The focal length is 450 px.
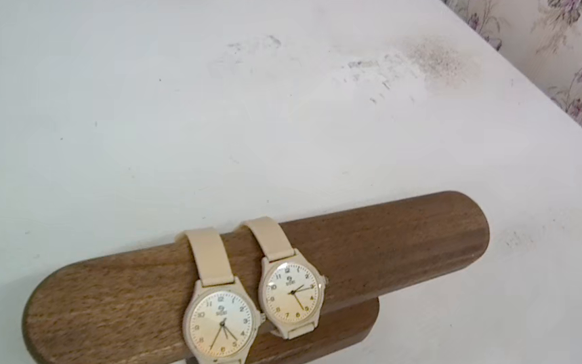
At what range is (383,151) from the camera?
458mm

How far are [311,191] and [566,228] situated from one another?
10.75 inches

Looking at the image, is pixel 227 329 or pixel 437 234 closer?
pixel 227 329

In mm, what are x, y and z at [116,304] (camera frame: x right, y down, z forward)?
(-71, 50, 210)

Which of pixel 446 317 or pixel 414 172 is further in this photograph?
pixel 414 172

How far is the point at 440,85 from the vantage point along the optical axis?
572mm

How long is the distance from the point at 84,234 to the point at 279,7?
0.383 meters

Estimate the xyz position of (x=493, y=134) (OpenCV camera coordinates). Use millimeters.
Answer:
(244, -55, 520)

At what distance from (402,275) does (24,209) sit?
0.251m

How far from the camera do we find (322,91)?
506 millimetres

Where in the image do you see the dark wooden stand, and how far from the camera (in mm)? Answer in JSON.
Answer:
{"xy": [379, 240], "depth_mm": 260}

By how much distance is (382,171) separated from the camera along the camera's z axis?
435mm

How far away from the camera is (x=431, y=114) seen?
1.716ft

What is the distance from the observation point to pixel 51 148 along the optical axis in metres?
0.382

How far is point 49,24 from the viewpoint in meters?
0.486

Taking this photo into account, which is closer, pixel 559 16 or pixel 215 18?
pixel 215 18

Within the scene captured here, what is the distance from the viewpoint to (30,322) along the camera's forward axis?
20.0cm

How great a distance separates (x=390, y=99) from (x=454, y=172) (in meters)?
0.116
